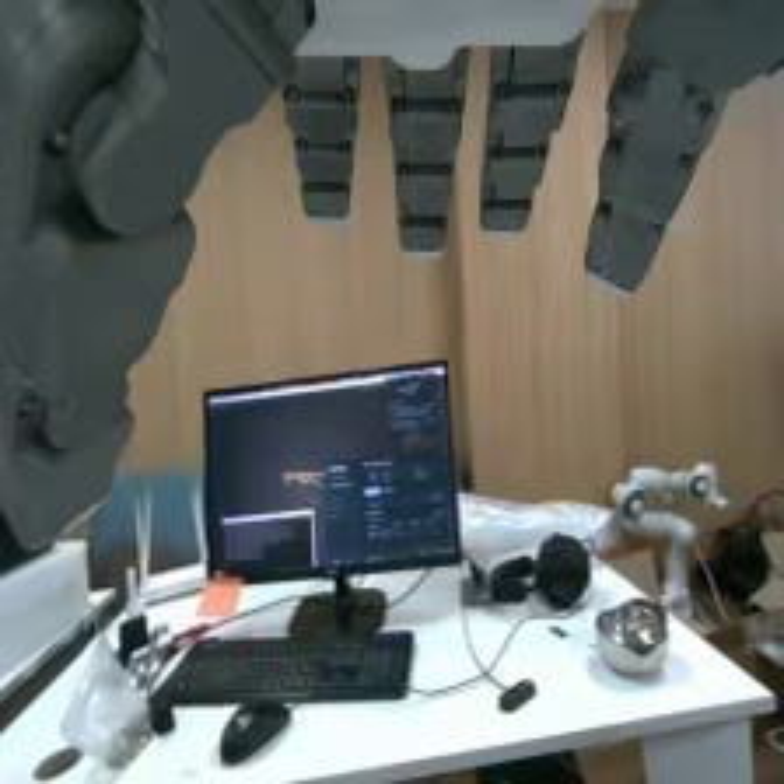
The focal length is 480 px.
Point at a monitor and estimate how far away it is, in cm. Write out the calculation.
Pixel: (337, 477)
Endpoints: (208, 490), (452, 472)
Apparent size = √((452 - 208)² + (490 - 472)²) = 245 px
True size ≈ 53.4 cm
Distance from the camera = focal length × true size / apparent size = 480 × 53.4 / 245 = 104.6 cm
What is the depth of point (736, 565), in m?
2.693
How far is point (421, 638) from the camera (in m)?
0.934
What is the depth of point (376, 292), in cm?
275.6
